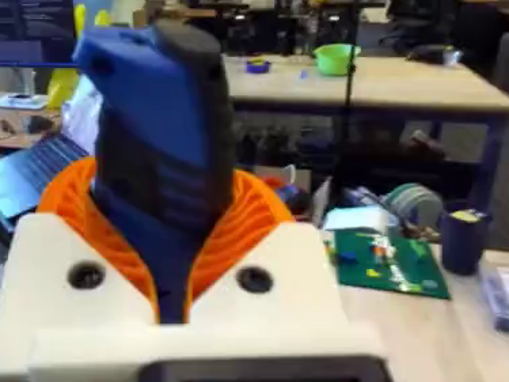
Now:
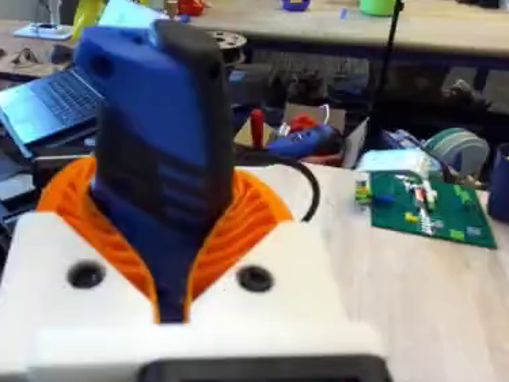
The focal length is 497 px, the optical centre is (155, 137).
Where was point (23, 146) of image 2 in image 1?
[6, 220]
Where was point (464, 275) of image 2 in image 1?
[424, 326]
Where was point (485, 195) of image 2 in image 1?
[438, 248]
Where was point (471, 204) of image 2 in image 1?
[427, 258]
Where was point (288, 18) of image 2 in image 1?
[252, 80]
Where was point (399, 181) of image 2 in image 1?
[361, 239]
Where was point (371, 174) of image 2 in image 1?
[335, 233]
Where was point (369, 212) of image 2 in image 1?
[335, 271]
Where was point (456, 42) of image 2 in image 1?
[408, 98]
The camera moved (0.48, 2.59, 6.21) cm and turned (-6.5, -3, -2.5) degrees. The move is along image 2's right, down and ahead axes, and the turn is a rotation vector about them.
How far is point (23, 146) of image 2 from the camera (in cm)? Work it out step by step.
Match in image 1: (6, 220)
Lens distortion: small
Without the rotation = (6, 220) rotated by (6.5, 3, 2.5) degrees = (33, 156)
Shift in x = 33 - 23 = 10 px
Pixels from centre = 33 - 155 = -122 px
Depth = (focal length · move right - pixels from centre · move ahead) / shift = (497 · 0.48 - (-122) · 6.21) / 10 = (238.56 - (-757.62)) / 10 = 996.18 / 10 = 99.6 cm
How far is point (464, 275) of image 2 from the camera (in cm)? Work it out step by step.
Match in image 1: (424, 326)
Lens distortion: small
Without the rotation = (424, 326) rotated by (6.5, 3, 2.5) degrees = (440, 280)
Shift in x = 440 - 464 = -24 px
Pixels from centre = 440 - 155 = 285 px
Depth = (focal length · move right - pixels from centre · move ahead) / shift = (497 · 0.48 - 285 · 6.21) / (-24) = (238.56 - 1769.85) / (-24) = -1531.29 / (-24) = 63.8 cm
